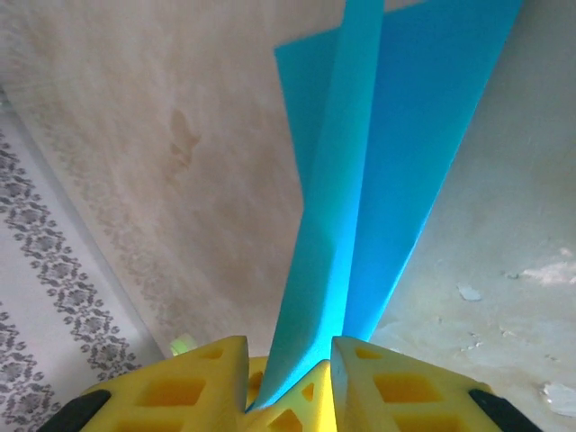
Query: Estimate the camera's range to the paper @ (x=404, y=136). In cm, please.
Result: Approx. 10.5 cm.
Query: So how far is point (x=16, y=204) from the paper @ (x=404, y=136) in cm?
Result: Approx. 77.0 cm.
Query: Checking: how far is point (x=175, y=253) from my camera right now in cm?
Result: Approx. 32.9 cm.
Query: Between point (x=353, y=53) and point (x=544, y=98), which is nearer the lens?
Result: Point (x=544, y=98).
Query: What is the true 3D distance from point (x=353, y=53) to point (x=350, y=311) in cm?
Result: Approx. 9.2 cm.
